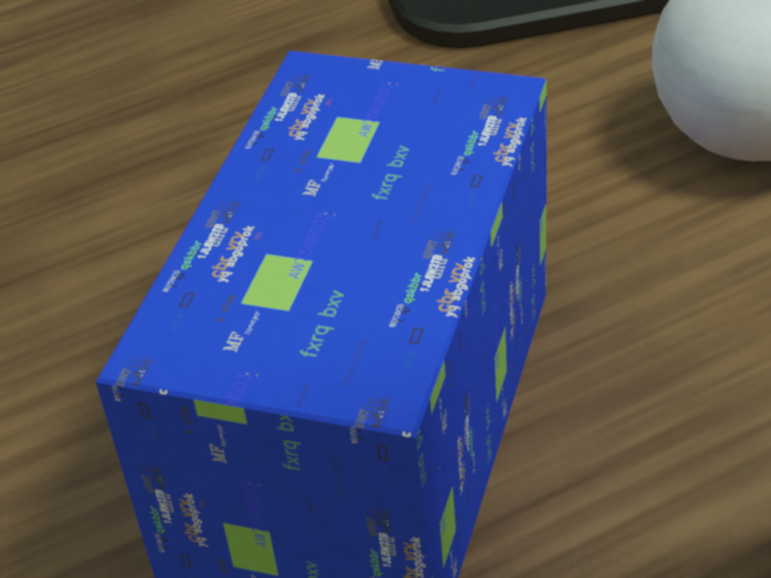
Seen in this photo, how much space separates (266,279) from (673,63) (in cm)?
17.3

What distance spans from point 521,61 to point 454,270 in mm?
209

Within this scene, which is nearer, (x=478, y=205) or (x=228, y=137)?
(x=478, y=205)

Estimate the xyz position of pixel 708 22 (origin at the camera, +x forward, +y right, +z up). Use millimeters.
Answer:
(435, 95, 78)

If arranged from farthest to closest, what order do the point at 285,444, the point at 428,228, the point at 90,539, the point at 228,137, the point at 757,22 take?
the point at 228,137
the point at 757,22
the point at 90,539
the point at 428,228
the point at 285,444

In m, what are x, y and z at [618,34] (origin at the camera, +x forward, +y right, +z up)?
(0.531, 0.083, 0.091)

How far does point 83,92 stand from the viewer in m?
0.53

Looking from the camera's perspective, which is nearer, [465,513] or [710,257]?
[465,513]

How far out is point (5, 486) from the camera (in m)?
0.40

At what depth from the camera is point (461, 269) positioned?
0.33 m

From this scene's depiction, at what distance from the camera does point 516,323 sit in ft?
1.28

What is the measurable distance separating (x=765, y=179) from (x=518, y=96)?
4.93 inches

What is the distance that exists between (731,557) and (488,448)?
0.07 m

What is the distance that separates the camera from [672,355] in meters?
0.41

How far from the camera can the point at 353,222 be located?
34.5cm

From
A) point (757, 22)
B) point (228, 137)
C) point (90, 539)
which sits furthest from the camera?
point (228, 137)

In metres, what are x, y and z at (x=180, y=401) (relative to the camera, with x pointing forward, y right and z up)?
(0.311, -0.043, -0.024)

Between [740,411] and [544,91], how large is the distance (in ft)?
0.33

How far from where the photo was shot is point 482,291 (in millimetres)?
341

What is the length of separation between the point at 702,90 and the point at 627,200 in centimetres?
4.4

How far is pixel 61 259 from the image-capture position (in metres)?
0.46

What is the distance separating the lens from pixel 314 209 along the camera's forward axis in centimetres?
35.0
